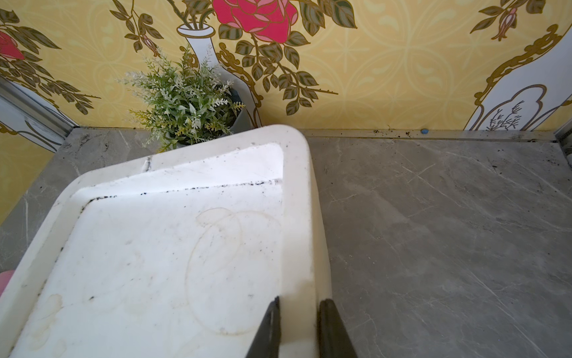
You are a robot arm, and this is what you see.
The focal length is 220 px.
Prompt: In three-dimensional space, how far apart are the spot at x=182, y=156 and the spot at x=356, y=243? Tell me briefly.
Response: Close to 28.4 centimeters.

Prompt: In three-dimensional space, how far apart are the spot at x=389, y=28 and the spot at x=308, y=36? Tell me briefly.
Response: Close to 12.0 centimeters.

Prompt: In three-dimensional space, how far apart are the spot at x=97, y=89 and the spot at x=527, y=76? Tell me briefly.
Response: Close to 81.0 centimeters.

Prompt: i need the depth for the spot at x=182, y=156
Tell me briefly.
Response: Close to 17.7 centimeters.

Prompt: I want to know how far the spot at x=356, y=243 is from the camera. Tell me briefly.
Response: 35.2 centimeters or so.

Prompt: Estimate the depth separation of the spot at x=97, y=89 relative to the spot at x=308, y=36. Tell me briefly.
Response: by 16.3 centimeters

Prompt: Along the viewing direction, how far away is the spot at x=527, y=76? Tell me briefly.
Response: The camera is 33.7 centimeters from the spot at x=527, y=76.

